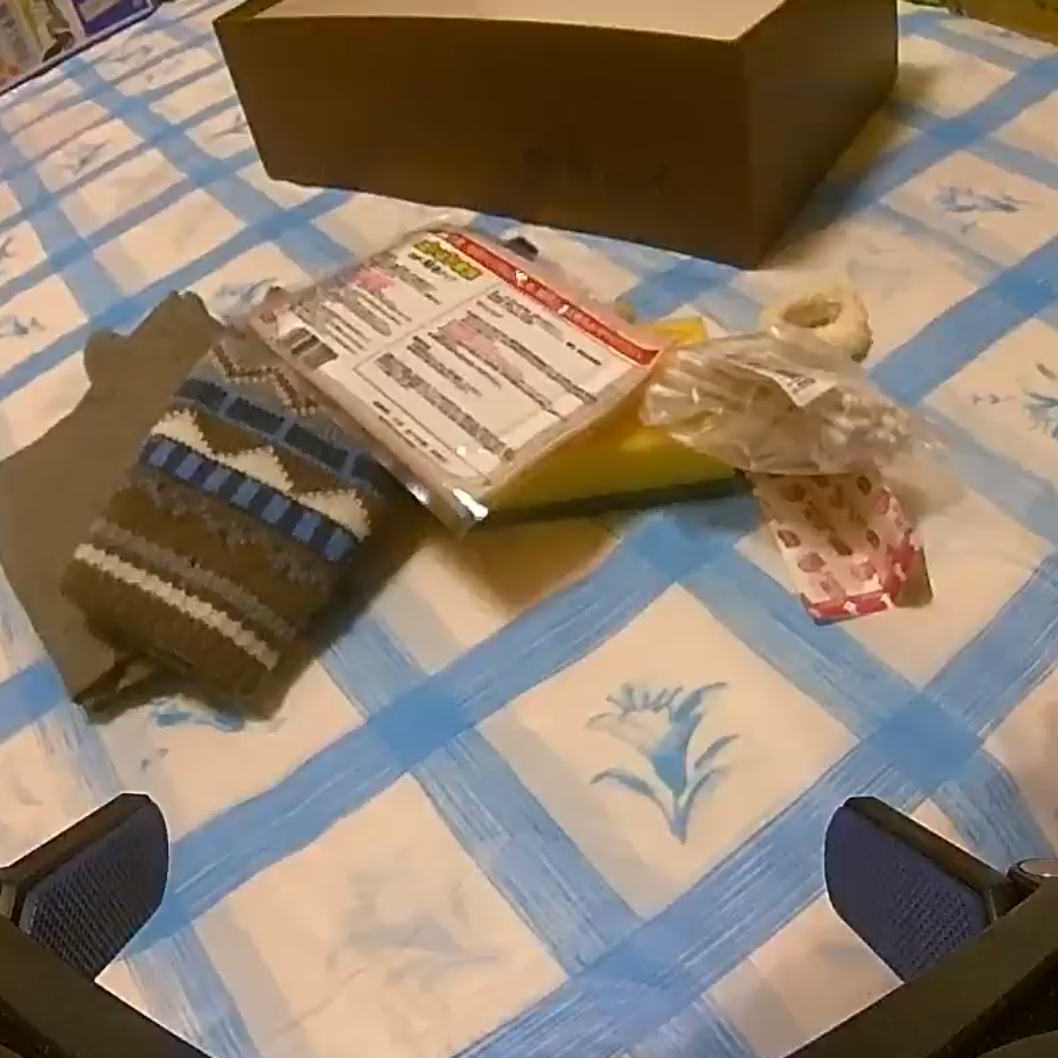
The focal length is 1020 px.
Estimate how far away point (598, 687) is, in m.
0.328
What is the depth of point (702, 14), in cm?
60.4
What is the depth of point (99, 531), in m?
0.343
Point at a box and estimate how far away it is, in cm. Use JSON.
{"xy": [660, 72], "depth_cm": 40.1}
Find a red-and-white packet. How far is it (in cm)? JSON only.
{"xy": [849, 545], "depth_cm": 34.3}
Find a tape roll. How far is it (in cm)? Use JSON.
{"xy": [826, 311], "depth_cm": 41.4}
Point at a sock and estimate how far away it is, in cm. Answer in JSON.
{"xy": [253, 496], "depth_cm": 35.2}
